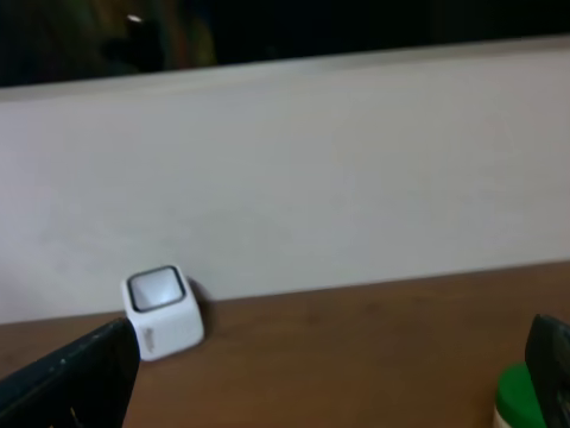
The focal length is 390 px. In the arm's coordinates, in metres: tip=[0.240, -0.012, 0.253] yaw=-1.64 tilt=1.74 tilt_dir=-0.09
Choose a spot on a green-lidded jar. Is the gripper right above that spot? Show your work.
Green-lidded jar: at (517, 406)
Spot straight below the gripper: below the picture
Offset right in the picture ≈ 0.120 m
Offset up in the picture ≈ 0.158 m
Picture right, in the arm's axes = (cos(yaw), sin(yaw)) = (cos(-1.64), sin(-1.64)) = (-0.069, -0.998)
Picture up, in the arm's axes = (-sin(yaw), cos(yaw)) = (0.998, -0.069)
Move = offset right * picture right + offset up * picture up = 0.120 * (-0.069, -0.998) + 0.158 * (0.998, -0.069) = (0.149, -0.131) m
Target = tip + move = (0.240, -0.012) + (0.149, -0.131) = (0.389, -0.143) m
Distance to move = sqrt(0.149^2 + (-0.131)^2) = 0.198 m
Lined up (within 0.02 m)? 0.198 >= 0.02, so no
